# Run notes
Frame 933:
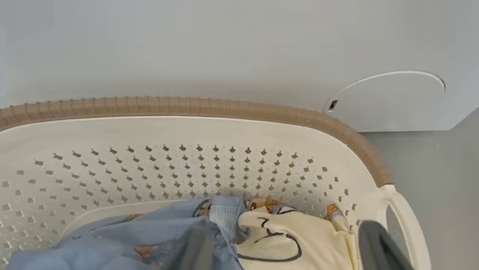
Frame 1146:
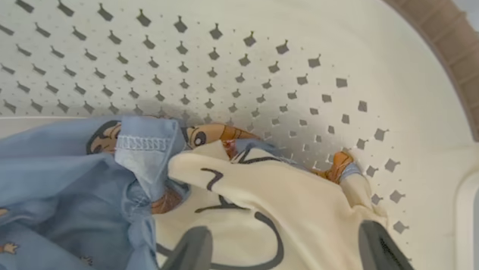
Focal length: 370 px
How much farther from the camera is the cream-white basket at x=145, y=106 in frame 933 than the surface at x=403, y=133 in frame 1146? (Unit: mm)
131 millimetres

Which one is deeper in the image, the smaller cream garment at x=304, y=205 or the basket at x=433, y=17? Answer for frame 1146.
the smaller cream garment

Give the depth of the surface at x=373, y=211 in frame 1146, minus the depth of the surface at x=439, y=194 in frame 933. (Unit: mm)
-234 millimetres

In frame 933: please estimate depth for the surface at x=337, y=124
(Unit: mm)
around 247 millimetres

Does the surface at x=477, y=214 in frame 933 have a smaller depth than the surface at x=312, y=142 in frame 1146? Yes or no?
no

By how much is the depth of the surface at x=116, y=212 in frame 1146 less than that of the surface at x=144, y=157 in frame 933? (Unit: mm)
107 millimetres

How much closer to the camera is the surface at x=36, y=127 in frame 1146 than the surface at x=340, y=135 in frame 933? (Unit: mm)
59 millimetres

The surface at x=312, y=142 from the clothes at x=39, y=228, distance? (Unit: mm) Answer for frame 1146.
around 127 millimetres

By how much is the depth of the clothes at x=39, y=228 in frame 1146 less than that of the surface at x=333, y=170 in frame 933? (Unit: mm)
97 millimetres

